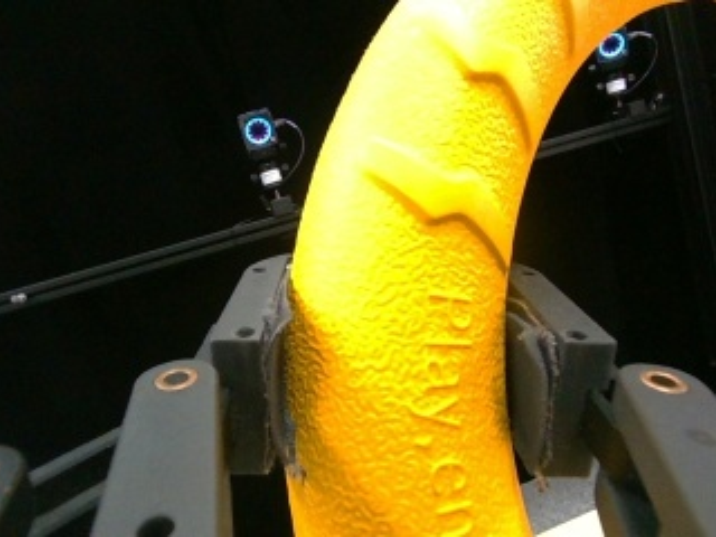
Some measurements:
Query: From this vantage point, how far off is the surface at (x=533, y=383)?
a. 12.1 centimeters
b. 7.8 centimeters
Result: b
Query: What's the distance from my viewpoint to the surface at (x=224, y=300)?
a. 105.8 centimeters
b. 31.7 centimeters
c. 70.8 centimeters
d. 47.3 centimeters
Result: a
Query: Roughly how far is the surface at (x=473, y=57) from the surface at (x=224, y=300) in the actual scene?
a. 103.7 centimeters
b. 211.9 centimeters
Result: a
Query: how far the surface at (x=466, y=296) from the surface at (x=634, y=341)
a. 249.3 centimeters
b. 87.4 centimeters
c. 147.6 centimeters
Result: c
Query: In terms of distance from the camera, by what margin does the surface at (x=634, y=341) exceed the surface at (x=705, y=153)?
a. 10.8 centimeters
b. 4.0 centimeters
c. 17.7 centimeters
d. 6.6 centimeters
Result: c
